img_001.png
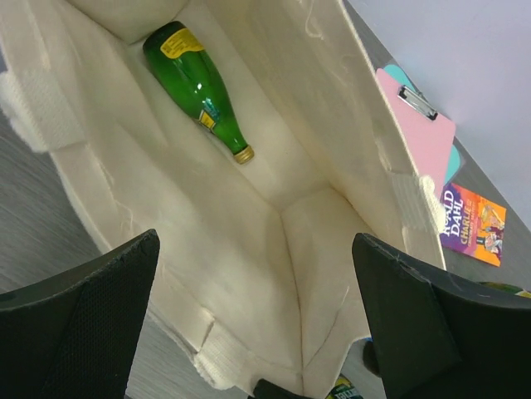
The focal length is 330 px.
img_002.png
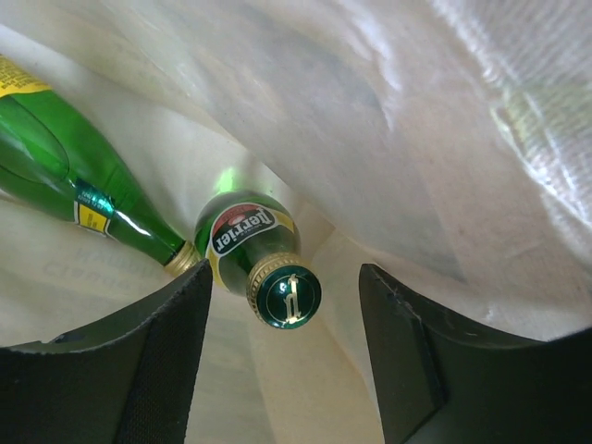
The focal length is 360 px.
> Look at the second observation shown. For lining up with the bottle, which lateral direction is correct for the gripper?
left
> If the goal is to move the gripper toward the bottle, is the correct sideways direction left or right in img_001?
left
